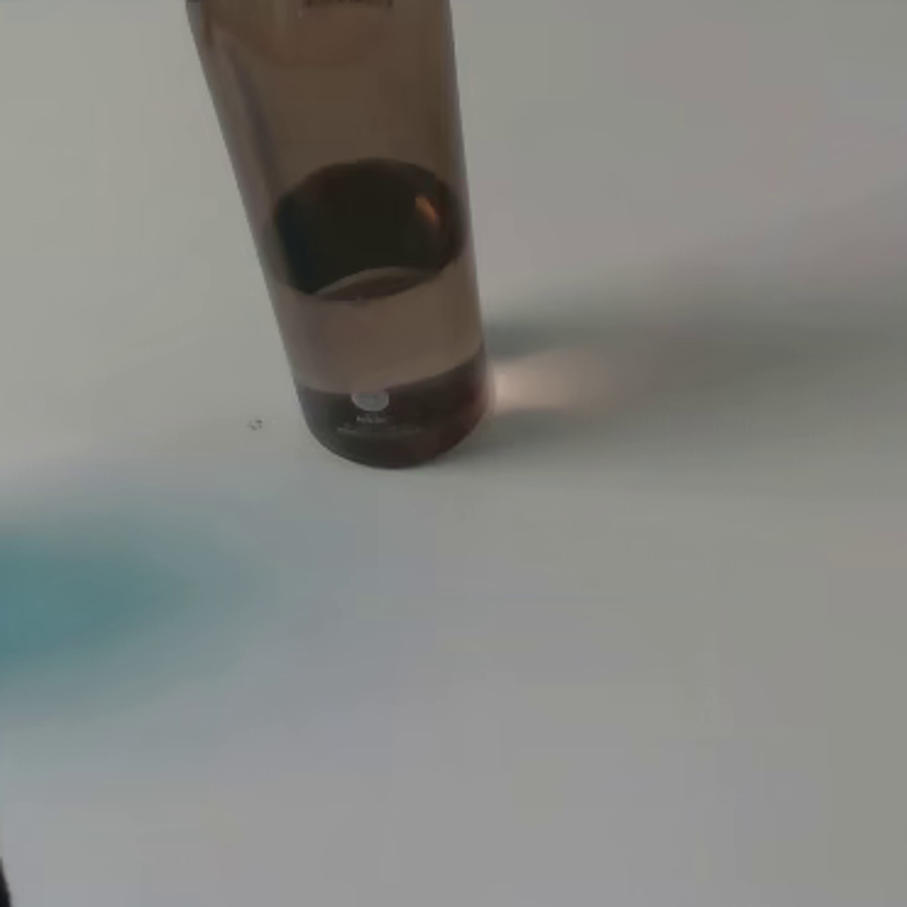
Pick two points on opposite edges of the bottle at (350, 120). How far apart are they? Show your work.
True size ≈ 5.2 cm
Edges: (226, 137), (459, 107)
Size in the image = sqrt((459 - 226)^2 + (137 - 107)^2) = 235 px
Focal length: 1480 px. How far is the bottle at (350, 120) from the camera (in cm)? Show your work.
Distance from the camera = focal length * true size / size in the image = 1480 * 5.2 / 235 = 32.7 cm
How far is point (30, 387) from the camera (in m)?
0.438
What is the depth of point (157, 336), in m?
0.451
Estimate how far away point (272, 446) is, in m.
0.416
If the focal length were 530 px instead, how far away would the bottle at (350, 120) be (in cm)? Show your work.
Distance from the camera = focal length * true size / size in the image = 530 * 5.2 / 235 = 11.7 cm
